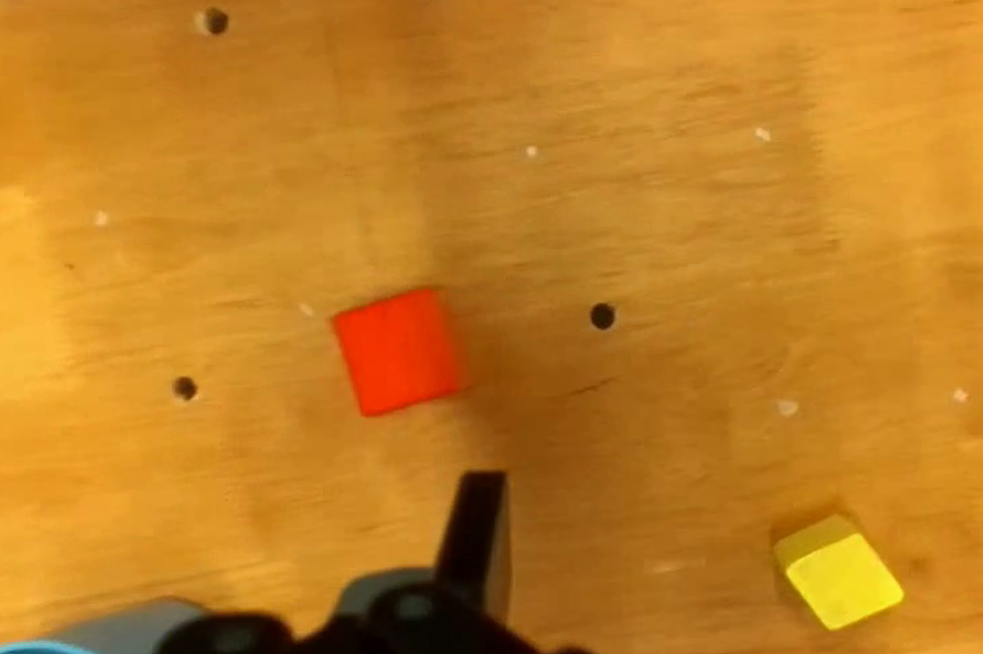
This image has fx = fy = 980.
Find the true width of the yellow cube located at (846, 582). (in cm) Answer: 3.1 cm
